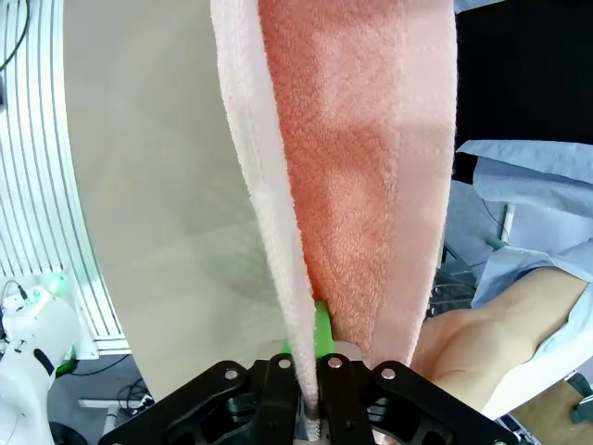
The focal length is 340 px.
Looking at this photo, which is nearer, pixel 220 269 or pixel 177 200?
pixel 177 200

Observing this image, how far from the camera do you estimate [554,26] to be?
278 millimetres

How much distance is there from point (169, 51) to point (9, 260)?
0.59 metres

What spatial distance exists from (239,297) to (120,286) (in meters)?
0.20

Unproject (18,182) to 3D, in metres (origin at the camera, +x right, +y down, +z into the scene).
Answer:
(-0.569, -0.095, 0.507)

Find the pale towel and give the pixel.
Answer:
[370,185]

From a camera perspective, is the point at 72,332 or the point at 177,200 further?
the point at 72,332

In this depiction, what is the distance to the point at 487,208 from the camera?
5.474 feet

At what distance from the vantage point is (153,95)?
15.64 inches

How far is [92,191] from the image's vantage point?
42.1cm

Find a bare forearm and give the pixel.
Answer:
[473,342]

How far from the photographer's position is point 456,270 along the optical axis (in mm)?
1300

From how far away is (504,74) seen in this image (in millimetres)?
382

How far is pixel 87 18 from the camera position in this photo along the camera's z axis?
332mm

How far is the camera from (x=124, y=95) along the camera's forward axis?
0.39 m

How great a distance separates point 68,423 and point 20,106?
2.29 m

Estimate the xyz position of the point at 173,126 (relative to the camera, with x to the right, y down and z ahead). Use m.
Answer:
(-0.168, -0.138, 0.419)

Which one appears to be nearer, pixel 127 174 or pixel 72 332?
pixel 127 174

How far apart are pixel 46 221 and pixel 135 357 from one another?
0.33m
